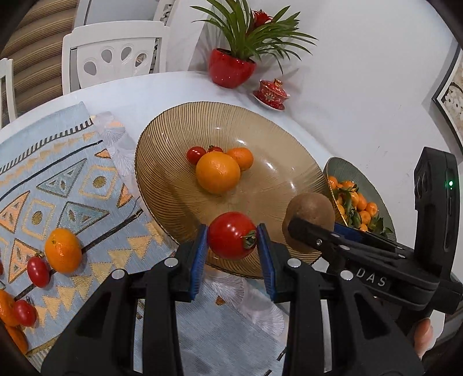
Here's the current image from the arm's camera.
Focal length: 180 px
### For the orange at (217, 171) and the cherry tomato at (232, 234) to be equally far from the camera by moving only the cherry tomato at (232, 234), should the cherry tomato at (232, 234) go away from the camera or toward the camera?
away from the camera

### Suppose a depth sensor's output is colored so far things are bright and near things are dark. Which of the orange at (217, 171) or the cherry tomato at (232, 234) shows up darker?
the cherry tomato

